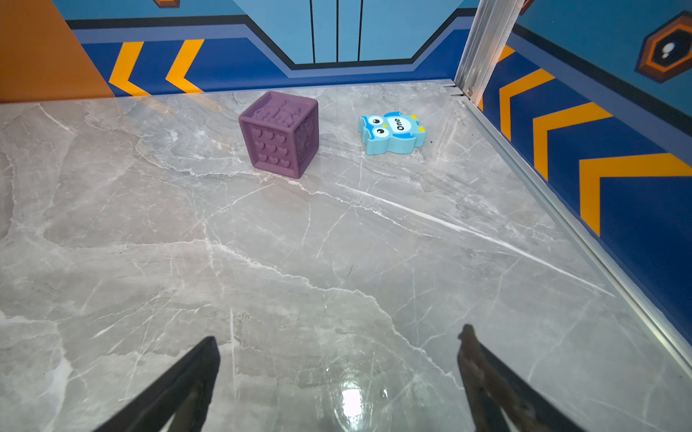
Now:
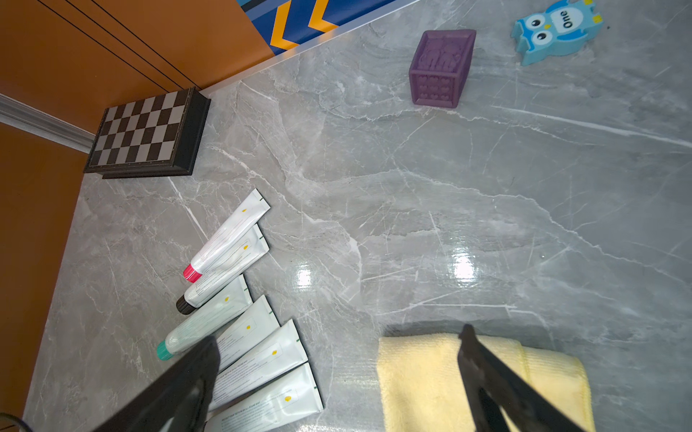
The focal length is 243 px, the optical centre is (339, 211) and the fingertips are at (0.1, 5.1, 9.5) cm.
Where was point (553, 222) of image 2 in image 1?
[396, 334]
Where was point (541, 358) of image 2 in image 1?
out of view
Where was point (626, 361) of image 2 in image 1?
out of view
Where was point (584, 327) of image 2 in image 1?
out of view
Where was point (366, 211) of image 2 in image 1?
[124, 304]
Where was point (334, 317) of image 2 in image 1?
out of view
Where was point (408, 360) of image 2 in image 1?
out of view
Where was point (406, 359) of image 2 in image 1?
out of view
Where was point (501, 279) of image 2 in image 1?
out of view
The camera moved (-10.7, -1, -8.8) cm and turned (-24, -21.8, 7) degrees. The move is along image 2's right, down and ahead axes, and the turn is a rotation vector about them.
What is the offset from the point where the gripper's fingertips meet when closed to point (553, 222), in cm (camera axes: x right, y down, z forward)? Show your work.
Match in image 1: (396, 334)
Lens distortion: small
With the camera's turn undone = (396, 334) rotated by (24, 21.8, -7) degrees = (506, 219)
Parallax in x = 506 − 553 = -47 px
Pixels from centre = 506 − 339 = 167 px
Depth = (focal length × move right − pixels from centre × move ahead) / parallax = (243 × (-10.7) − 167 × (-8.8)) / (-47) = (-2600.1 − (-1469.6)) / (-47) = -1130.5 / (-47) = 24.1 cm
Right of the camera = (x − centre x) × depth / focal length = (553 − 339) × 24.1 / 243 = 21.2 cm
Down from the camera = (y − centre y) × depth / focal length = (222 − 211) × 24.1 / 243 = 1.1 cm
Offset = (right, down, depth) − fingertips = (21.2, 1.1, 24.1) − (0.1, 5.1, 9.5) = (21.1, -4.0, 14.6) cm
Between the fingers? no
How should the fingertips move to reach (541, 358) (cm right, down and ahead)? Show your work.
Match in image 1: out of view, so can't triangulate
Estimated depth ≈ 20.0 cm
Right of the camera ≈ 16.7 cm
Down from the camera ≈ 11.3 cm
Offset = (right, down, depth) − fingertips = (16.7, 11.3, 20.0) − (0.1, 5.1, 9.5) = (16.6, 6.2, 10.5) cm
Between the fingers? no
